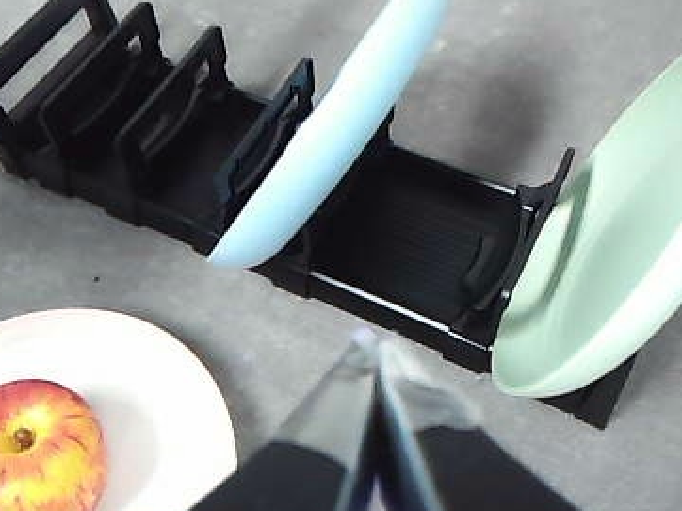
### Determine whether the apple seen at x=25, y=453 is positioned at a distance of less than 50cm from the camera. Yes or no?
yes

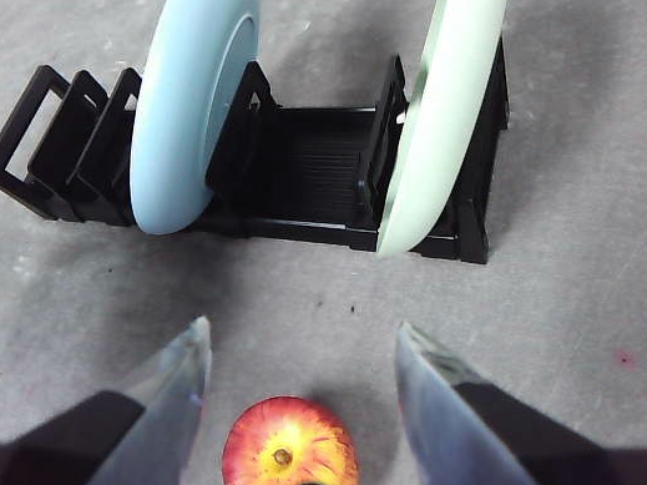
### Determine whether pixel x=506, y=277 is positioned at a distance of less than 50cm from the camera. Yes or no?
yes

